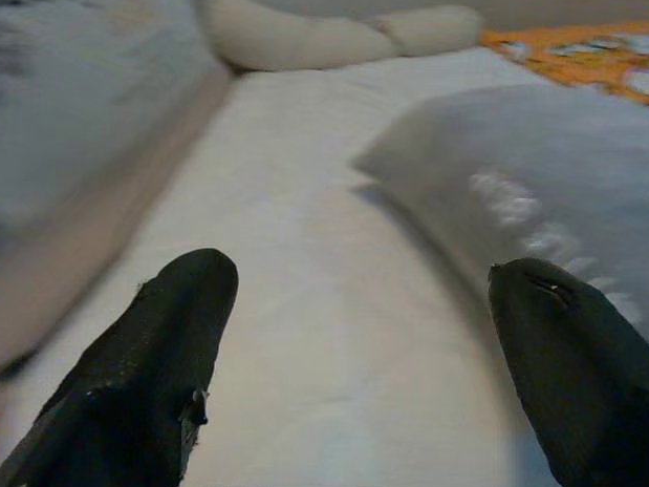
the depth at the pillow at (544, 159)?
Answer:
29.6 cm
the depth at the spot at pixel (289, 221)?
Answer:
51.4 cm
the depth at the spot at pixel (3, 73)?
Answer:
40.6 cm
the depth at the spot at pixel (81, 292)?
Answer:
41.7 cm
the depth at the spot at pixel (337, 247)?
Answer:
46.6 cm
the depth at the spot at pixel (339, 226)?
Answer:
50.0 cm
